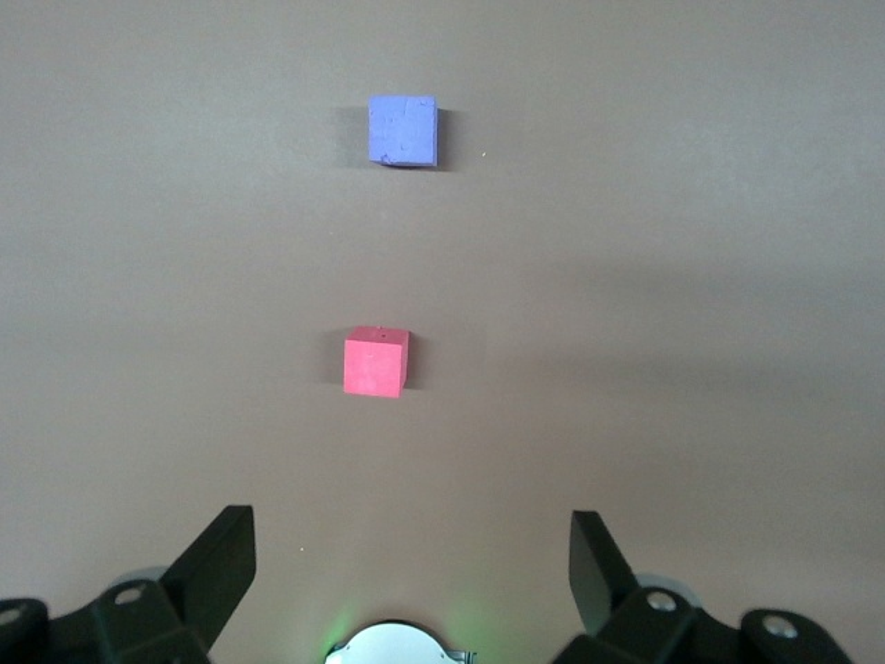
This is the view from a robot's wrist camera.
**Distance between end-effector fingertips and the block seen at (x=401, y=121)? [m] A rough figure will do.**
approximately 0.43 m

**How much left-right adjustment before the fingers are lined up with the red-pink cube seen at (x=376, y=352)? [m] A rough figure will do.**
0.06 m to the left

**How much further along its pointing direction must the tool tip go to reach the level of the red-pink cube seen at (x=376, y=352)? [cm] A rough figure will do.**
approximately 40 cm

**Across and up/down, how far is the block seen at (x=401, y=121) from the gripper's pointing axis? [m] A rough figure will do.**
0.03 m to the left, then 0.23 m up

